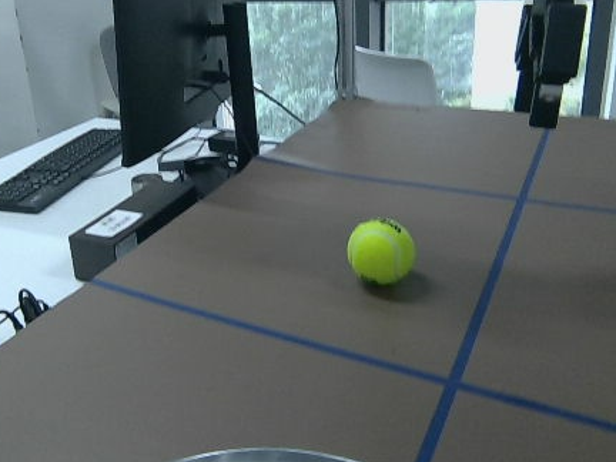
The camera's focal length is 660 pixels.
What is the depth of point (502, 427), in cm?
52.5
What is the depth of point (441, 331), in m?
0.657
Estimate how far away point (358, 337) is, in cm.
65.7
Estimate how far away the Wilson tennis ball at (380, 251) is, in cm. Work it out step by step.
Actual span ≈ 7.2 cm
Endpoints: (347, 251), (414, 251)
Apparent span = 414 - 347 = 67 px
Distance = focal length * actual span / apparent span = 660 * 7.2 / 67 = 70.9 cm
